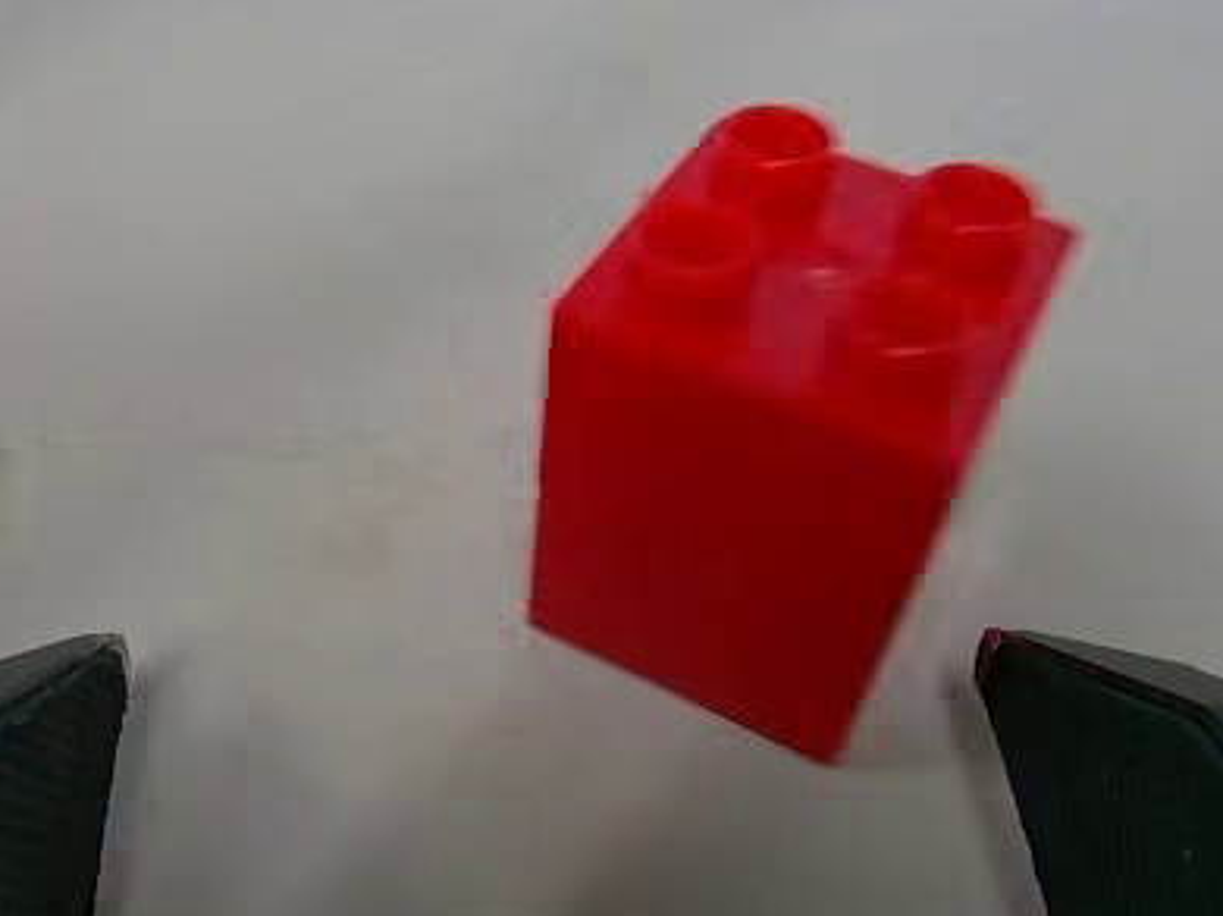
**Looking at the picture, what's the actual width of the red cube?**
0.03 m.

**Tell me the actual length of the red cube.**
0.05 m.

